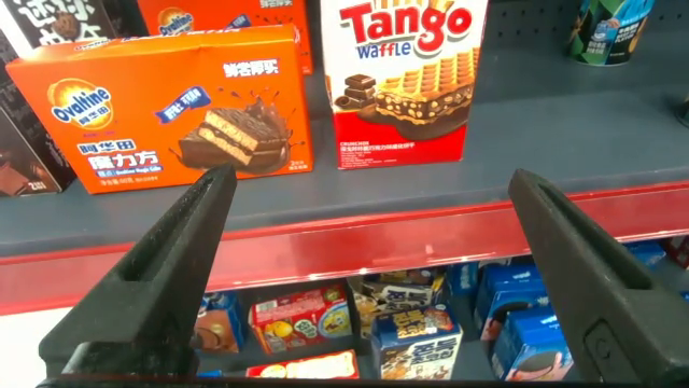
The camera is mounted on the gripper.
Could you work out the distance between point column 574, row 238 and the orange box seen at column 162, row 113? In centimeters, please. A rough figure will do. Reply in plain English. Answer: That's roughly 25 cm.
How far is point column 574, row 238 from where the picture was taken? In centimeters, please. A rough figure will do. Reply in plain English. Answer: 9 cm from the camera.
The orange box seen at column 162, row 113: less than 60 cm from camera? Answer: yes
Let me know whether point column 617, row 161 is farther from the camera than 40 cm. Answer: no
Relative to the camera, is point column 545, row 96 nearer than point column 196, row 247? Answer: no
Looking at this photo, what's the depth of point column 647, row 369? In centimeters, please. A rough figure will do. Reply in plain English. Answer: About 7 cm.
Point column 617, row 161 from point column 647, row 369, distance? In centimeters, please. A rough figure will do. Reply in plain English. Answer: Somewhere around 26 cm.
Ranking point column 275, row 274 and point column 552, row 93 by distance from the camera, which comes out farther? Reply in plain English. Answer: My answer is point column 552, row 93.
